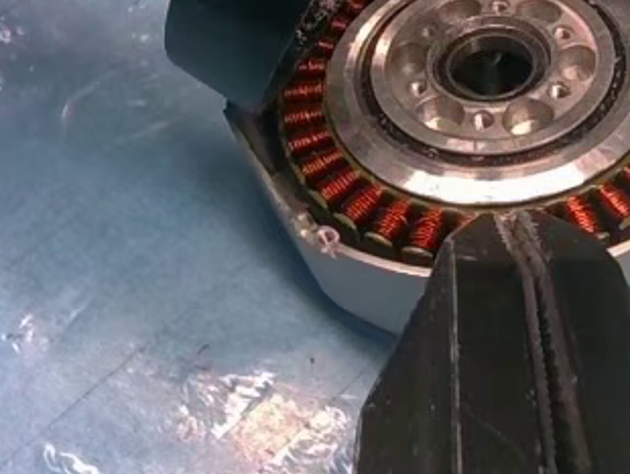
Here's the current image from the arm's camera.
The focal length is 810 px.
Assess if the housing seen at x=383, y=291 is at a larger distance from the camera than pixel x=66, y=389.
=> No
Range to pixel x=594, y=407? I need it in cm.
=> Estimated at 6 cm.
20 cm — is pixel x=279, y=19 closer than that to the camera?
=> Yes
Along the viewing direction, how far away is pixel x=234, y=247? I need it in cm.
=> Around 16 cm.
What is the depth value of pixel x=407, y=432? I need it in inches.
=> Depth: 3 in.
